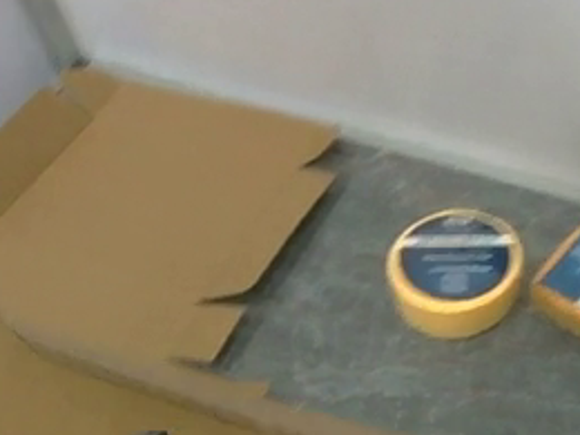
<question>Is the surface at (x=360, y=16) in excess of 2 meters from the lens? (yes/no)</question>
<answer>no</answer>
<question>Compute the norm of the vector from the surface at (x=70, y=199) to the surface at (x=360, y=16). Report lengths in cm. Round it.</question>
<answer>33 centimeters</answer>
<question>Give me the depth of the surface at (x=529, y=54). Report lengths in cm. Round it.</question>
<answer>74 centimeters</answer>
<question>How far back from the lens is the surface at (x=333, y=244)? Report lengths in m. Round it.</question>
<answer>0.80 meters</answer>
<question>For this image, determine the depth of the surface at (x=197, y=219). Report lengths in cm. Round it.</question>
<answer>85 centimeters</answer>
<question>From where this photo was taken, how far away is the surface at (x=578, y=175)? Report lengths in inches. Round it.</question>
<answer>31 inches</answer>
